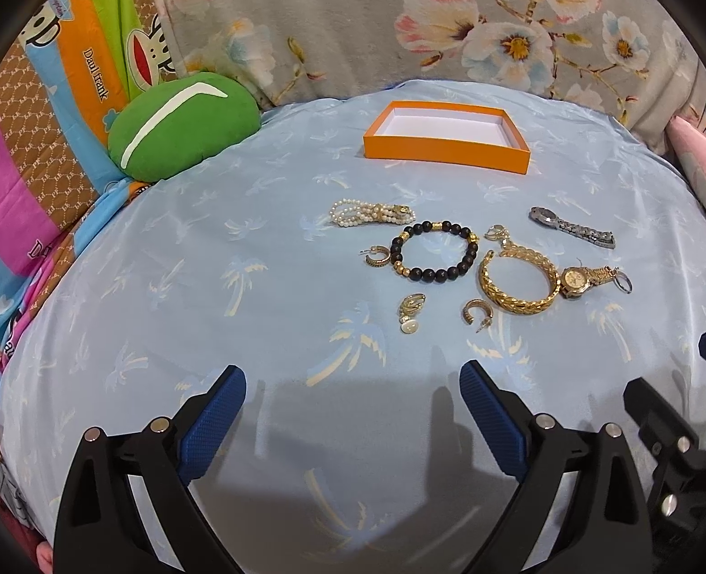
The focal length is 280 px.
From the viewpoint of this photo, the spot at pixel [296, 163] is 34.9 cm away.
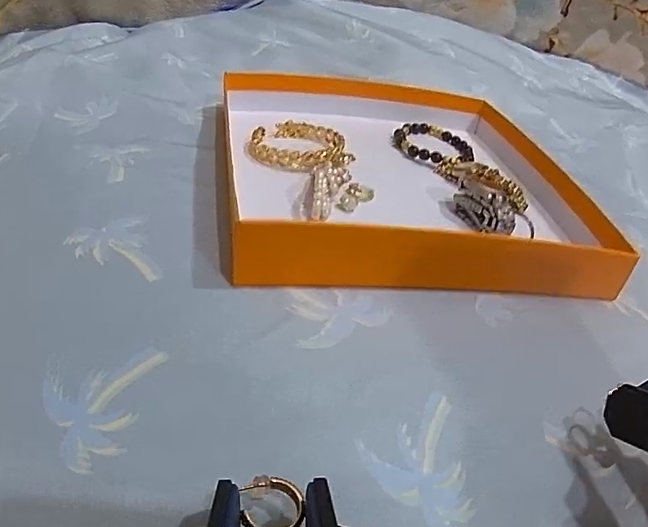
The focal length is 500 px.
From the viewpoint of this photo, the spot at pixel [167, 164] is 28.3 cm away.
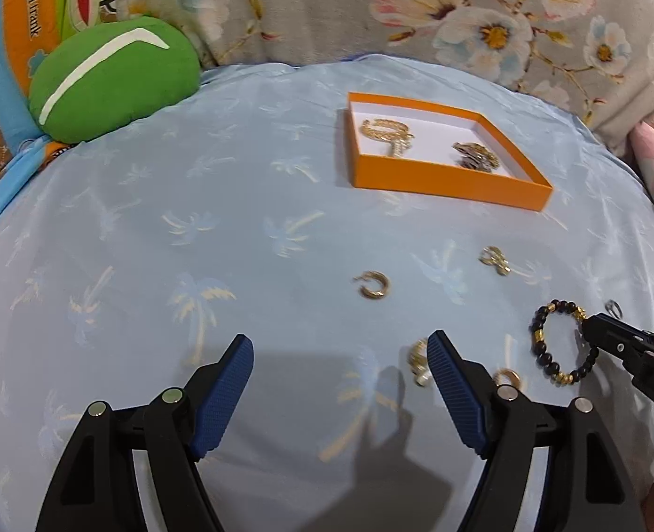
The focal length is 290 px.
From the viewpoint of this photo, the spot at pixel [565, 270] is 18.8 cm away.
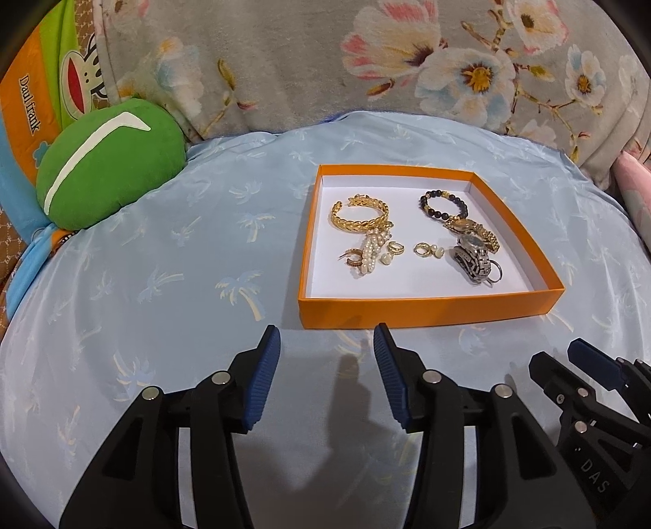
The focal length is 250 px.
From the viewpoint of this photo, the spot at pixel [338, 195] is 29.0 cm away.
